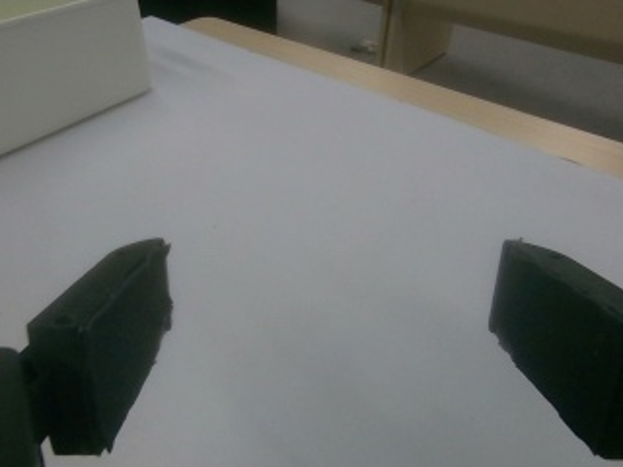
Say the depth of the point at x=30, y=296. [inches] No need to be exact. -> Approximately 9 in.
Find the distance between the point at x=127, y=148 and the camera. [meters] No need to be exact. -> 0.35 m, roughly.
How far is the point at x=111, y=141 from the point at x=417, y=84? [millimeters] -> I'd say 328 mm.
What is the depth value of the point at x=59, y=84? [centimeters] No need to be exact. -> 34 cm.
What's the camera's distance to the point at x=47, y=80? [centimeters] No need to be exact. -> Depth: 33 cm.
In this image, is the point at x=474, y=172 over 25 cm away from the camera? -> yes
